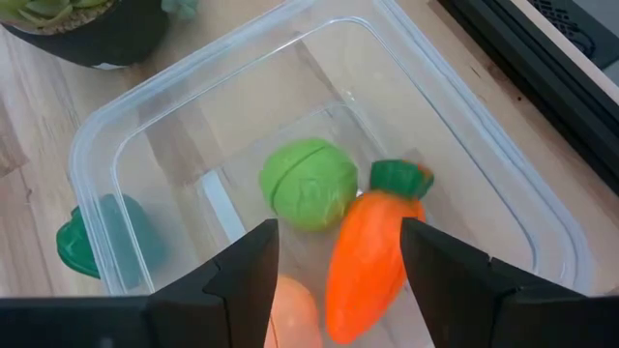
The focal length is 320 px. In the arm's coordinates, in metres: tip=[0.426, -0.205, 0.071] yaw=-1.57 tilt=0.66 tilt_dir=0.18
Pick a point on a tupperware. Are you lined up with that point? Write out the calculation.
Tupperware: pixel (330, 72)
Spot straight below the gripper: (345, 238)
Gap right in the image: about -0.009 m
Gap up in the image: about 0.118 m
Image right, in the arm's axes = (cos(yaw), sin(yaw)) = (cos(-1.57), sin(-1.57)) = (0.001, -1.000)
Image up, in the arm's axes = (-sin(yaw), cos(yaw)) = (1.000, 0.001)
Move = gap right * image right + gap up * image up = -0.009 * (0.001, -1.000) + 0.118 * (1.000, 0.001) = (0.118, 0.009) m
Target = tip + move = (0.426, -0.205) + (0.118, 0.009) = (0.544, -0.196) m
Length of the move = sqrt(0.118^2 + 0.009^2) = 0.118 m
Lined up (within 0.02 m)? 0.118 >= 0.02, so no
